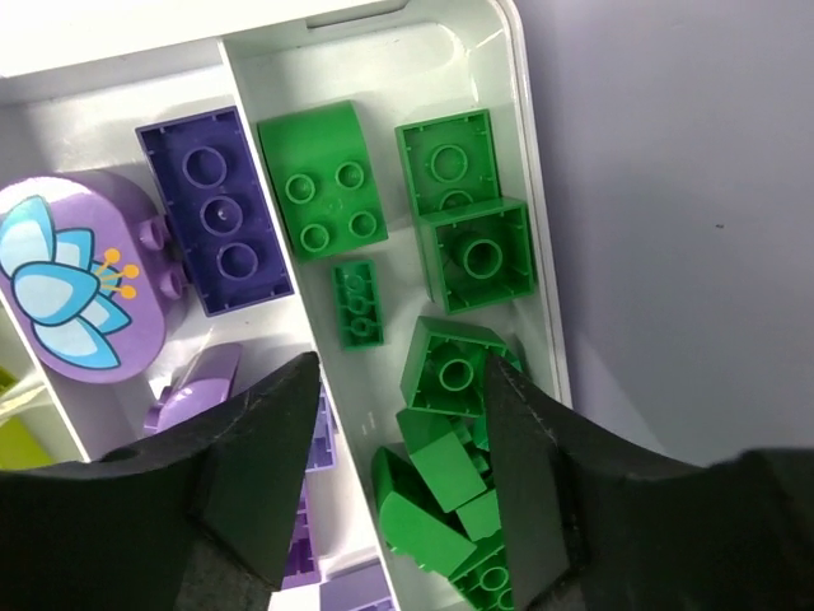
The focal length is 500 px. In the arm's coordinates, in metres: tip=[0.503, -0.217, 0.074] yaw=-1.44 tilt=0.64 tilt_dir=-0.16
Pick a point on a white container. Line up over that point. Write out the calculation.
White container: at (413, 60)
Where the gripper would land: (381, 324)
Error right in the picture ≈ 0.013 m
Error up in the picture ≈ 0.093 m
Picture right, in the arm's axes = (cos(yaw), sin(yaw)) = (cos(-1.44), sin(-1.44)) = (0.130, -0.991)
Picture up, in the arm's axes = (-sin(yaw), cos(yaw)) = (0.991, 0.130)
Move = error right * picture right + error up * picture up = 0.013 * (0.130, -0.991) + 0.093 * (0.991, 0.130) = (0.094, -0.001) m
New position = tip + move = (0.503, -0.217) + (0.094, -0.001) = (0.597, -0.218) m
Distance to move = sqrt(0.094^2 + (-0.001)^2) = 0.094 m
Already lined up (within 0.02 m)? 0.094 >= 0.02, so no
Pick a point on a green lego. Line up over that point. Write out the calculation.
Green lego: at (314, 152)
Where the gripper would land: (381, 324)
Error right in the picture ≈ -0.021 m
Error up in the picture ≈ 0.061 m
Picture right, in the arm's axes = (cos(yaw), sin(yaw)) = (cos(-1.44), sin(-1.44)) = (0.130, -0.991)
Picture up, in the arm's axes = (-sin(yaw), cos(yaw)) = (0.991, 0.130)
Move = error right * picture right + error up * picture up = -0.021 * (0.130, -0.991) + 0.061 * (0.991, 0.130) = (0.058, 0.029) m
New position = tip + move = (0.503, -0.217) + (0.058, 0.029) = (0.561, -0.188) m
Distance to move = sqrt(0.058^2 + 0.029^2) = 0.065 m
Already lined up (within 0.02 m)? 0.065 >= 0.02, so no
